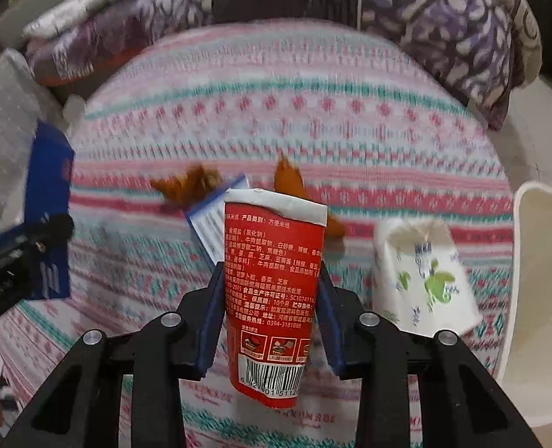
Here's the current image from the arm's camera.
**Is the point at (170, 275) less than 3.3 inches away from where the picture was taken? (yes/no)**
no

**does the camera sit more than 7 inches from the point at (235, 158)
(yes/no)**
yes

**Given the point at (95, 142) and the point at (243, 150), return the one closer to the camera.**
point at (243, 150)

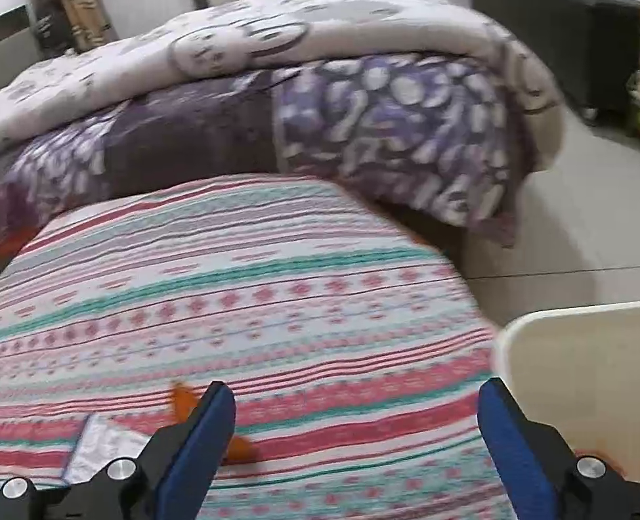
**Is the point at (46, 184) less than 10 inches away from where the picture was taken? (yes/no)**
no

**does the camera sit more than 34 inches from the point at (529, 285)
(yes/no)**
no

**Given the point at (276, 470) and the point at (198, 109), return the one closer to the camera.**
point at (276, 470)

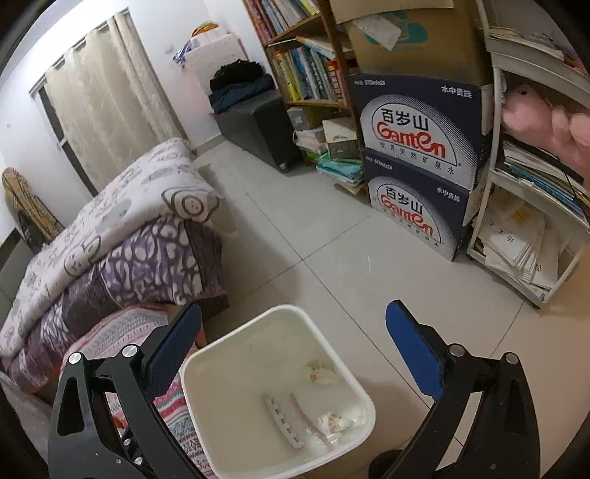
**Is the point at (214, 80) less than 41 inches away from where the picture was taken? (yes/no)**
no

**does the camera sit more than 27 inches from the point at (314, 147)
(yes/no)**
yes

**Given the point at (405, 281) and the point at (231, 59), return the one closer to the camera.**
point at (405, 281)

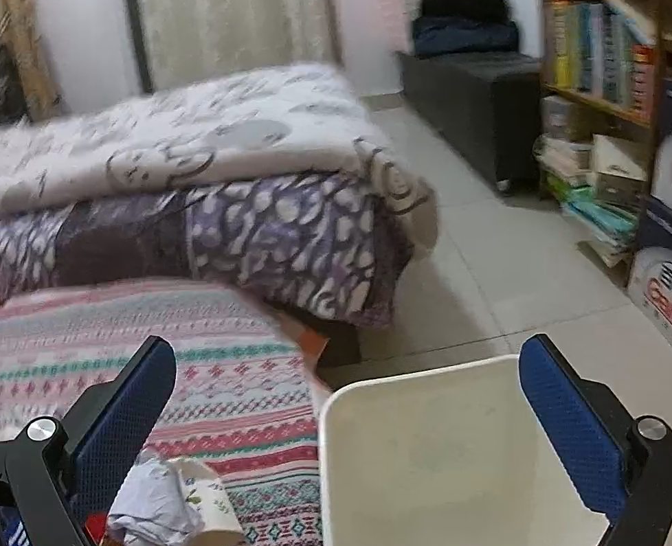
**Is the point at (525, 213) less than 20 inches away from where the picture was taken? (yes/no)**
no

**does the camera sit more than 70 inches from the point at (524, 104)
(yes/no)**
no

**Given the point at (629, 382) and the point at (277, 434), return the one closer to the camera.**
point at (277, 434)

